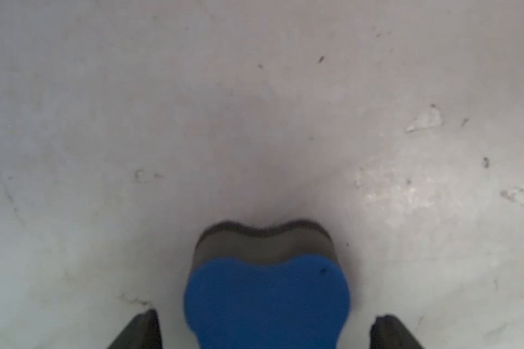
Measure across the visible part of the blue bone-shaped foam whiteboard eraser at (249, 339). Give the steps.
Physical size ≈ 3.2 cm
Edges: (197, 339), (338, 339)
Size in the image = 338 - 197 = 141 px
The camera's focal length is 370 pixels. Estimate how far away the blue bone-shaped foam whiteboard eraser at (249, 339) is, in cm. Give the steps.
Distance from the camera = focal length · physical size / size in the image = 370 · 3.2 / 141 = 8.4 cm
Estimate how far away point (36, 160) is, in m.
0.095
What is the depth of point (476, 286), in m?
0.107
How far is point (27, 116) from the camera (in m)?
0.093
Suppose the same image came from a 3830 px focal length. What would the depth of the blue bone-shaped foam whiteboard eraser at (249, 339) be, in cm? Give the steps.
Distance from the camera = focal length · physical size / size in the image = 3830 · 3.2 / 141 = 86.9 cm
